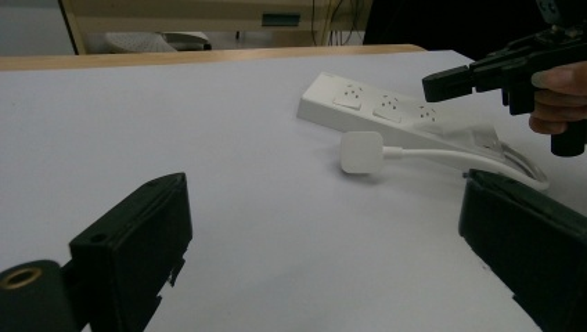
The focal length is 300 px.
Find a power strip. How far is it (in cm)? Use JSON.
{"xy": [345, 105], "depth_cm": 32.2}
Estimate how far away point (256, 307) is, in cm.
16.9
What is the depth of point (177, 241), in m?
0.08
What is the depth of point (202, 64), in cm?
40.9
